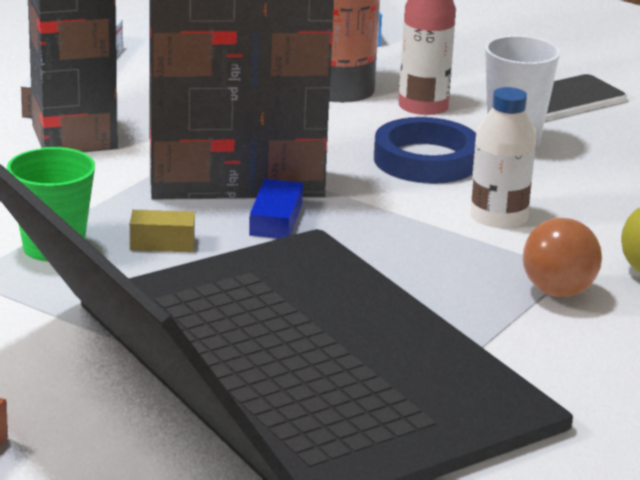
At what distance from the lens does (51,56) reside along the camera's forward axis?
68.46 inches

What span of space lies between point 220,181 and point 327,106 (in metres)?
0.12

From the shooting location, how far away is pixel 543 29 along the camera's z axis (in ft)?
7.01

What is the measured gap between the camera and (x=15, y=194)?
4.249ft

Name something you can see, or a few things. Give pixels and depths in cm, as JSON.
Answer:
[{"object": "laptop", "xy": [303, 356], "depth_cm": 144.7}]

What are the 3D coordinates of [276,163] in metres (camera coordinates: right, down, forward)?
(-0.040, -0.070, 1.703)

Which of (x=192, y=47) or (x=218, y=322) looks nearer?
(x=218, y=322)

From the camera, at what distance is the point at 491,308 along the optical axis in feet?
5.09

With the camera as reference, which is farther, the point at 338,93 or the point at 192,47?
the point at 338,93

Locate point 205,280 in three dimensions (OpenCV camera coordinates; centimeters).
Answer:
(-9.5, 3.4, 155.1)

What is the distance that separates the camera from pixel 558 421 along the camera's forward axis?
1.38 metres

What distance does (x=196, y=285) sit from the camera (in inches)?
60.74

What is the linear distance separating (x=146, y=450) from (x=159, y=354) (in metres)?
0.10

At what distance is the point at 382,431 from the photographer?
1358 mm

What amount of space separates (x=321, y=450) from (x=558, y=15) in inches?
38.53

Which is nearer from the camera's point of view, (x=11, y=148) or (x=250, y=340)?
(x=250, y=340)

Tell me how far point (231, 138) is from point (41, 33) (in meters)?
0.21

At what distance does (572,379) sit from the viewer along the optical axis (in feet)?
4.79
